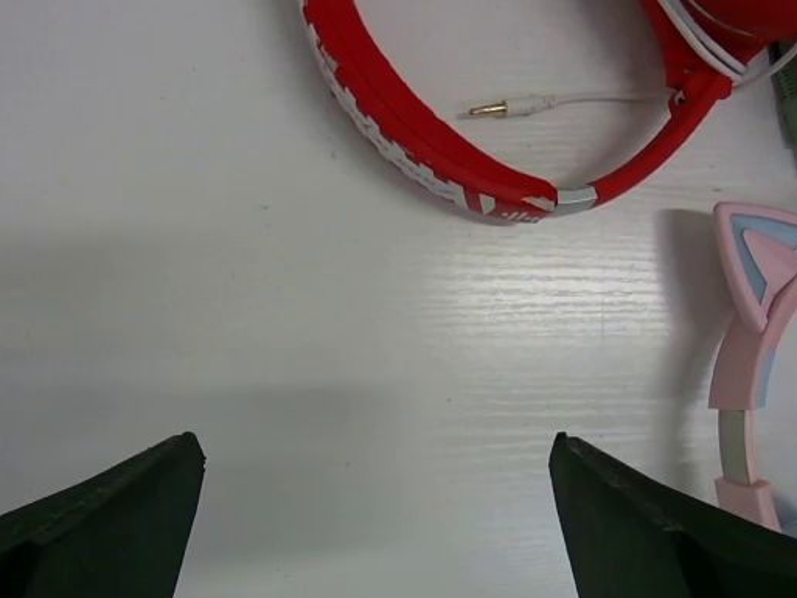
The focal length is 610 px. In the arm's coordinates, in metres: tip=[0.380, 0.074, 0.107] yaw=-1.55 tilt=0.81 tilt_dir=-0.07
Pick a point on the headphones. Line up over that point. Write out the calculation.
Headphones: pixel (777, 255)
Going straight down, the gripper lands at: (363, 404)
Gap right in the image ≈ 0.160 m
Gap up in the image ≈ 0.058 m
Image right, in the arm's axes = (cos(yaw), sin(yaw)) = (cos(-1.55), sin(-1.55)) = (0.021, -1.000)
Image up, in the arm's axes = (-sin(yaw), cos(yaw)) = (1.000, 0.021)
Move = gap right × image right + gap up × image up = 0.160 × (0.021, -1.000) + 0.058 × (1.000, 0.021) = (0.061, -0.159) m
Goal = tip + move = (0.380, 0.074) + (0.061, -0.159) = (0.441, -0.085) m
Length of the move = √(0.061² + (-0.159)²) = 0.170 m
Lined up already (within 0.02 m)? 0.170 ≥ 0.02, so no
